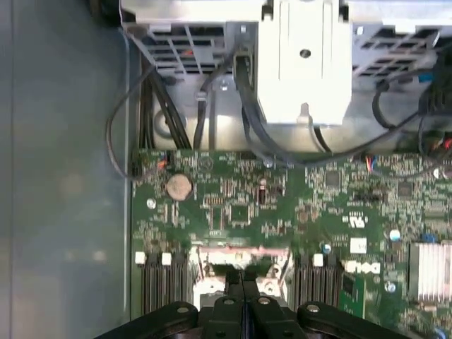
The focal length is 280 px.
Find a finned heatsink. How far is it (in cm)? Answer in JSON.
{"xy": [431, 264], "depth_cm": 21.5}
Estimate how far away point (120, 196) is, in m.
0.21
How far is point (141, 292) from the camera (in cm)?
22.9
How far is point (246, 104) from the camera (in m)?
0.15
